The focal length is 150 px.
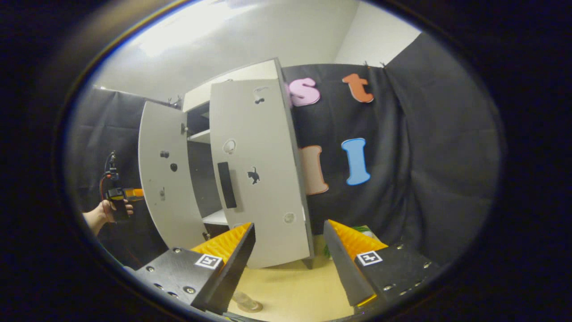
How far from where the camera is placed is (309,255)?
0.47 metres

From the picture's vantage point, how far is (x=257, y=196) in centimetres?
44.3

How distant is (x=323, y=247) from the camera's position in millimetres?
713

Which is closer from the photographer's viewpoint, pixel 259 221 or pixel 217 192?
pixel 259 221

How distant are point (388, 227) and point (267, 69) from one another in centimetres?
134.2

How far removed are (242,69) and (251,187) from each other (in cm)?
60.6

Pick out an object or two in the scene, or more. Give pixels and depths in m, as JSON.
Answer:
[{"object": "black bar handle", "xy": [227, 184], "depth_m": 0.399}]

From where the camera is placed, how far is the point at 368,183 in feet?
2.58

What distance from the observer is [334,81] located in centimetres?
79.1

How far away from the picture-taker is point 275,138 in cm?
46.2

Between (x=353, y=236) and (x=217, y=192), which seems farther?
(x=217, y=192)

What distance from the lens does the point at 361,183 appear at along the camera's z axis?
79.8 centimetres

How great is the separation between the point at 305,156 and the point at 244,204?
0.51 metres

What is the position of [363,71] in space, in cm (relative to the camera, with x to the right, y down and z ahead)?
(58.6, -81.1, 75.5)

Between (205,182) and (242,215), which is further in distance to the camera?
(205,182)

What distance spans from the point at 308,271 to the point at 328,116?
98.0cm

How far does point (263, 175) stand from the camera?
17.84 inches

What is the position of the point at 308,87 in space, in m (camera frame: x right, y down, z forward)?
(0.144, -0.573, 0.811)
